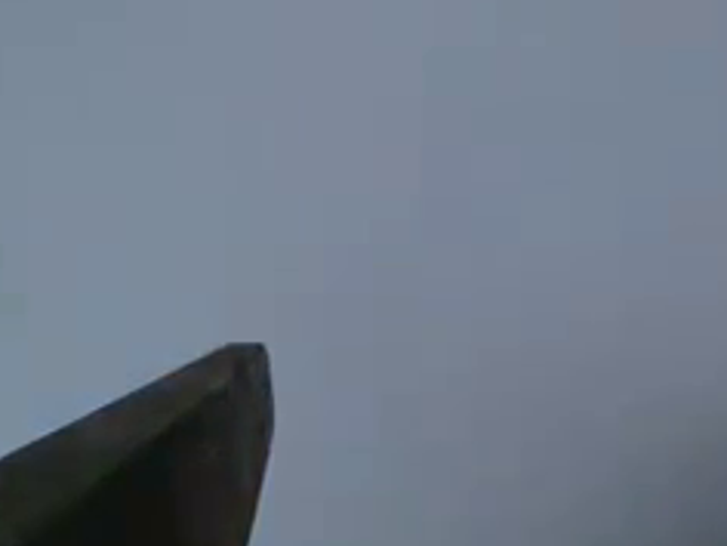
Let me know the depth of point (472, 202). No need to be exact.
~0.23 m

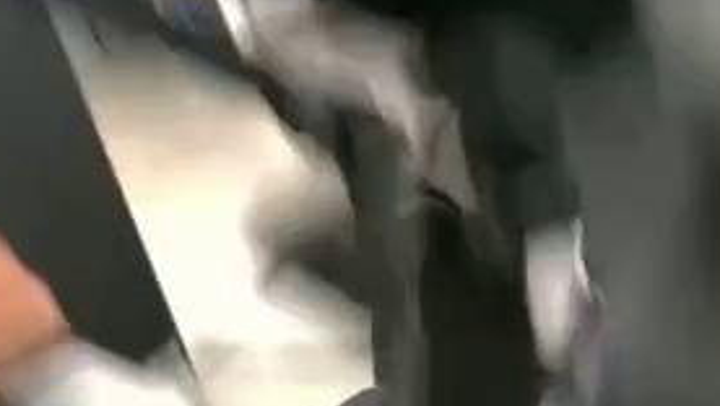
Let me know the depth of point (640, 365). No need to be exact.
~0.12 m

